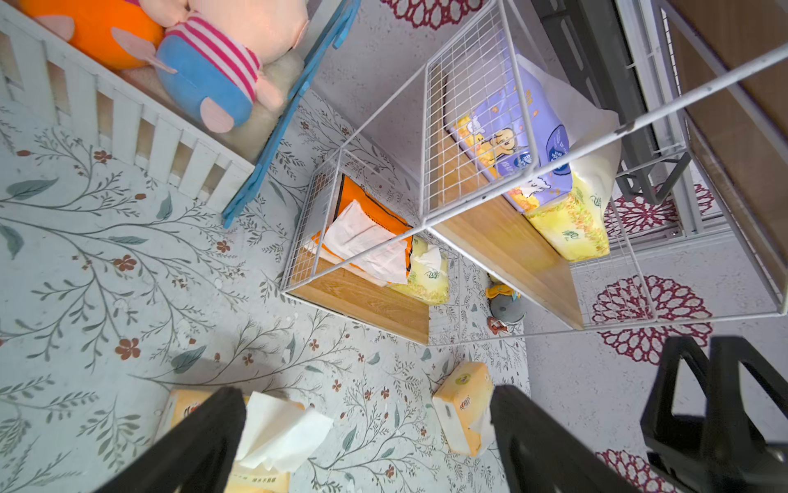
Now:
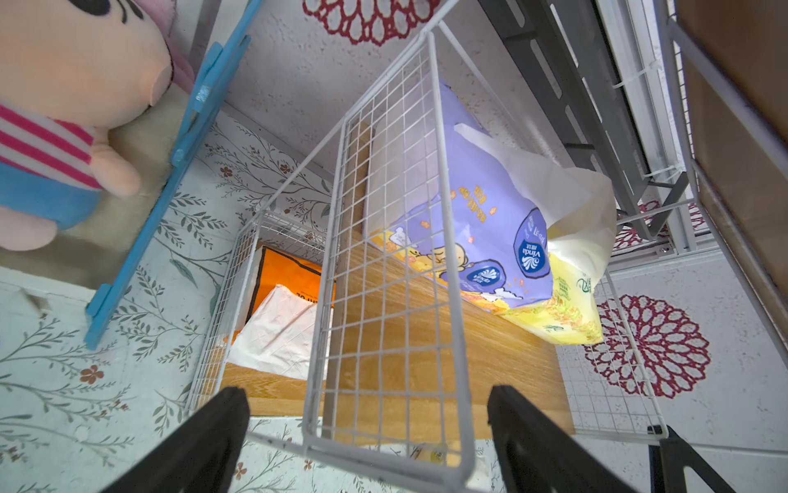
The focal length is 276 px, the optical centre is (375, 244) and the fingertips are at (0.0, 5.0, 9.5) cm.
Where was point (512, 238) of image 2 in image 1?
[546, 140]
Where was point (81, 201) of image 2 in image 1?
[246, 108]
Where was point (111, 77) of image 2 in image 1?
[280, 22]
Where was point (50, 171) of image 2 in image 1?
[238, 81]
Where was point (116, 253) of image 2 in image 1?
[249, 158]
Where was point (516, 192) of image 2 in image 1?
[550, 108]
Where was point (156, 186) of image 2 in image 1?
[275, 115]
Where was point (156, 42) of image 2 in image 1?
[303, 3]
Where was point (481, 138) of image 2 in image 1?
[529, 65]
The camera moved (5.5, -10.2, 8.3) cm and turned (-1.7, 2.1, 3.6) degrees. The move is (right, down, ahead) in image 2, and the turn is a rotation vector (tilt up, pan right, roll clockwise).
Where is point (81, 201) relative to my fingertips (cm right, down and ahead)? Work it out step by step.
Same point in image 1: (246, 108)
Lens distortion: small
With the camera's turn undone = (246, 108) rotated by (1.7, -2.1, -3.6) degrees = (222, 104)
Shift in x = 222 - 81 = 141 px
Pixels from centre = 222 - 375 = -153 px
Depth = (focal length · move right - pixels from centre · move ahead) / shift = (276 · 5.5 - (-153) · 8.3) / 141 = (1518 - (-1269.9)) / 141 = 2787.9 / 141 = 19.8 cm
Right of the camera ≈ -21.1 cm
Down from the camera ≈ -2.9 cm
Offset = (right, down, depth) - fingertips = (-21.1, -2.9, 19.8) - (0.0, 5.0, 9.5) = (-21.1, -7.9, 10.3) cm
If I closed now, would that point be between the fingertips? no
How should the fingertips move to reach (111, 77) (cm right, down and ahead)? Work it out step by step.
Same point in image 1: (280, 22)
Lens distortion: small
With the camera's turn undone = (280, 22) rotated by (1.7, -2.1, -3.6) degrees = (251, 12)
Shift in x = 251 - 111 = 140 px
Pixels from centre = 251 - 375 = -124 px
Depth = (focal length · move right - pixels from centre · move ahead) / shift = (276 · 5.5 - (-124) · 8.3) / 140 = (1518 - (-1029.2)) / 140 = 2547.2 / 140 = 18.2 cm
Right of the camera ≈ -17.4 cm
Down from the camera ≈ -10.3 cm
Offset = (right, down, depth) - fingertips = (-17.4, -10.3, 18.2) - (0.0, 5.0, 9.5) = (-17.4, -15.3, 8.7) cm
If I closed now, would that point be between the fingertips? no
